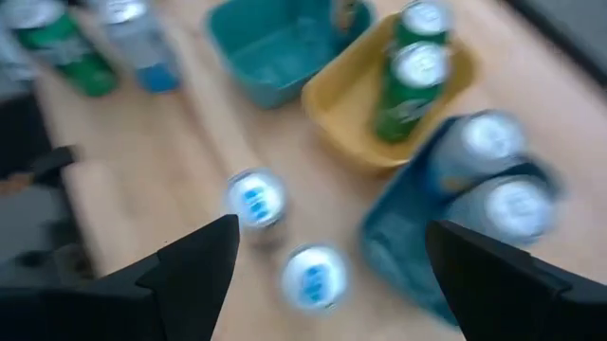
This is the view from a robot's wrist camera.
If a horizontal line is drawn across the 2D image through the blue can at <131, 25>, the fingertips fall below it.
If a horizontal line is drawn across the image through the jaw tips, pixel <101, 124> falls above it.
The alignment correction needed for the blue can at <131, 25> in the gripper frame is 20 centimeters left and 9 centimeters up.
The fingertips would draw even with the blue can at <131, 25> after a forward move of 27 centimeters.
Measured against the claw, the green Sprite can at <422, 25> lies right.
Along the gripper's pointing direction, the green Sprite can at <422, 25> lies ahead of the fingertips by 27 centimeters.
